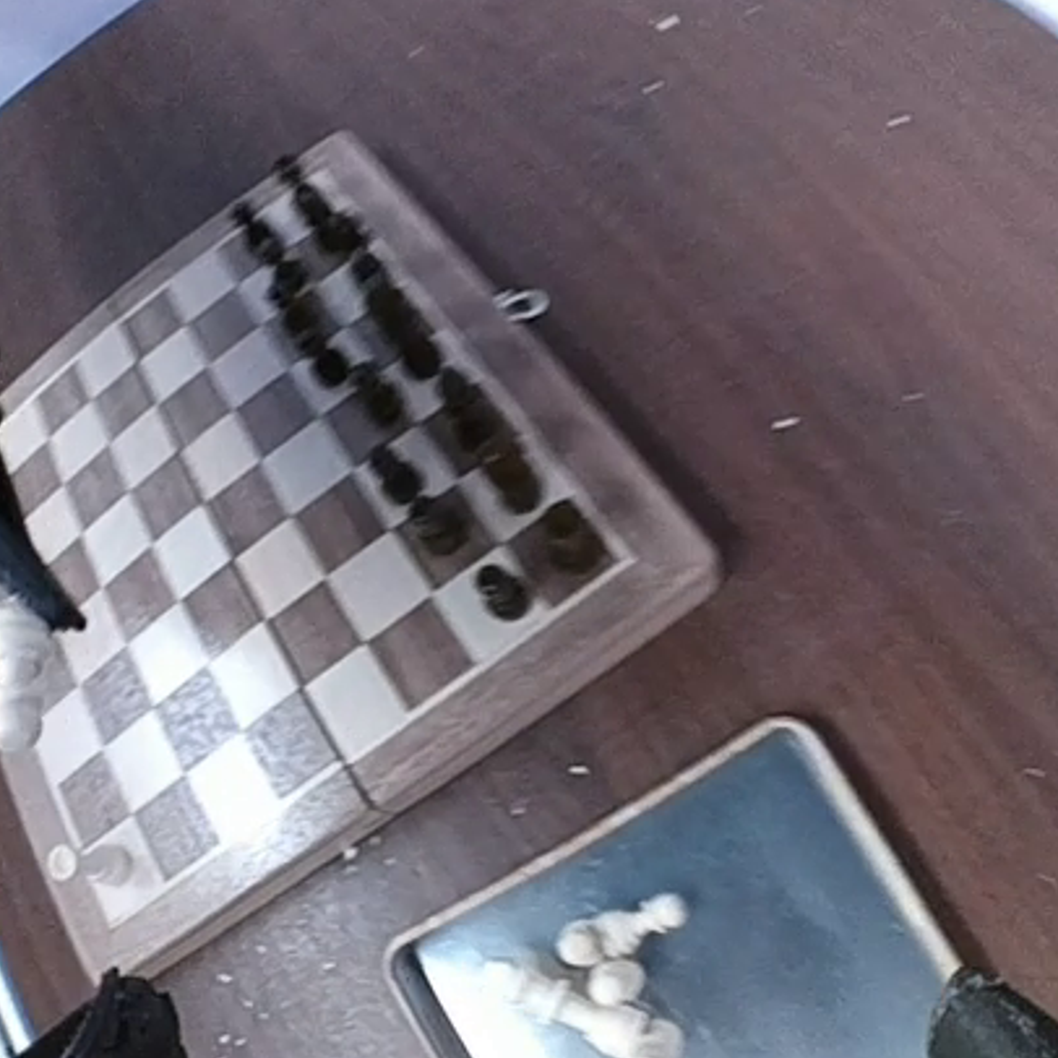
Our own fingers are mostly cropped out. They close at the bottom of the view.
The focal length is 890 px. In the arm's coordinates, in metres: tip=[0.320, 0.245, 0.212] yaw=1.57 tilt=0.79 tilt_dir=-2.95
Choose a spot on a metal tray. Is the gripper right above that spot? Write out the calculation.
Metal tray: at (803, 973)
Going straight down, the gripper lands at: (668, 932)
Gap right in the picture ~ 0.046 m
Gap up in the picture ~ -0.018 m
Picture right, in the arm's axes = (cos(yaw), sin(yaw)) = (cos(1.57), sin(1.57)) = (0.001, 1.000)
Picture up, in the arm's axes = (-sin(yaw), cos(yaw)) = (-1.000, 0.001)
Move = gap right * picture right + gap up * picture up = 0.046 * (0.001, 1.000) + (-0.018) * (-1.000, 0.001) = (0.018, 0.046) m
Goal = tip + move = (0.320, 0.245) + (0.018, 0.046) = (0.338, 0.291) m
Length of the move = sqrt(0.018**2 + 0.046**2) = 0.049 m
Lined up (within 0.02 m)? 0.049 >= 0.02, so no
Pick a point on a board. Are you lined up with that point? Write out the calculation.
Board: at (282, 673)
Going straight down, the gripper lands at: (668, 932)
Gap right in the picture ~ -0.132 m
Gap up in the picture ~ 0.092 m
Picture right, in the arm's axes = (cos(yaw), sin(yaw)) = (cos(1.57), sin(1.57)) = (0.001, 1.000)
Picture up, in the arm's axes = (-sin(yaw), cos(yaw)) = (-1.000, 0.001)
Move = gap right * picture right + gap up * picture up = -0.132 * (0.001, 1.000) + 0.092 * (-1.000, 0.001) = (-0.092, -0.132) m
Goal = tip + move = (0.320, 0.245) + (-0.092, -0.132) = (0.228, 0.113) m
Length of the move = sqrt((-0.092)**2 + (-0.132)**2) = 0.161 m
Lined up (within 0.02 m)? 0.161 >= 0.02, so no
